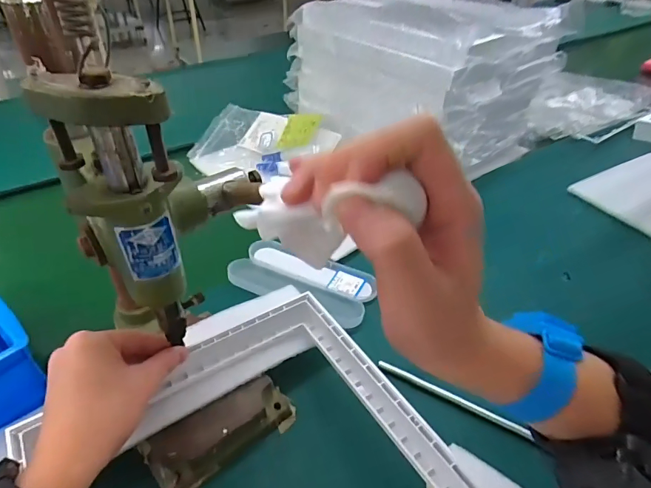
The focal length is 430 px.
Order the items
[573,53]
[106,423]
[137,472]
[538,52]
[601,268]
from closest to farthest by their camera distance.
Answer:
[106,423]
[137,472]
[601,268]
[538,52]
[573,53]

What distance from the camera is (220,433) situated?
1.148 feet

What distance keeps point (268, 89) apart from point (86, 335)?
0.651 m

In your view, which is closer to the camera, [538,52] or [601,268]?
[601,268]

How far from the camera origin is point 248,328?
0.396 m

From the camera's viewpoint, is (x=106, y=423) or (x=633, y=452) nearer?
(x=633, y=452)

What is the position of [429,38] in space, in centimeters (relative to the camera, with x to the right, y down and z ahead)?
(13.5, -26.7, 58.4)

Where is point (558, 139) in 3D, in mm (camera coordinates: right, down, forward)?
(437, -196, 841)

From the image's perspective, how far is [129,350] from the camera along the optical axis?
0.320 metres

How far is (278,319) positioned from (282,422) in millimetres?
94

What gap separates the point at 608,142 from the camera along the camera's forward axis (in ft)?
2.575

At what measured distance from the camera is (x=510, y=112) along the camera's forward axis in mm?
742

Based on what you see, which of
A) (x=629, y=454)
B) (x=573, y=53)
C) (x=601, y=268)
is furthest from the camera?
(x=573, y=53)

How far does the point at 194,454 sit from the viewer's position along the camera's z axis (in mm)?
340

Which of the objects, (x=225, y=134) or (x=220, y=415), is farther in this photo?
(x=225, y=134)

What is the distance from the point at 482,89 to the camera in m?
0.629

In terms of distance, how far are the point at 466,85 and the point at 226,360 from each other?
0.457 metres

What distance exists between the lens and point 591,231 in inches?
23.74

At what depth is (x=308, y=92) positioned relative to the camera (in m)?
0.784

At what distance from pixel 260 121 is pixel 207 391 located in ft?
1.862

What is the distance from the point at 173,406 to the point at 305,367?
0.163 metres

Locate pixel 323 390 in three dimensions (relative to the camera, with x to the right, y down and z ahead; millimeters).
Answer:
(-3, 156, 450)

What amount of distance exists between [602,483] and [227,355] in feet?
0.949
